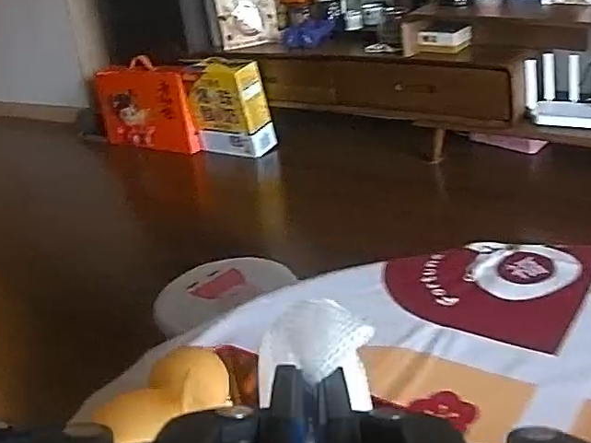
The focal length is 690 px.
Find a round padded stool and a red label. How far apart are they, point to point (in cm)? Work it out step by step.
Round padded stool: at (212, 288), depth ≈ 129.4 cm
Red label: at (518, 297), depth ≈ 61.2 cm
Difference across the image ≈ 38.5 cm
Depth difference = 129.4 − 61.2 = 68.2 cm
Straight-line distance = √(difference across the image² + depth difference²) = √(38.5² + 68.2²) = 78.3 cm
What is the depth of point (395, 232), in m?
1.78
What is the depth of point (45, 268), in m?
1.90
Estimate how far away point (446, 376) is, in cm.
53.7
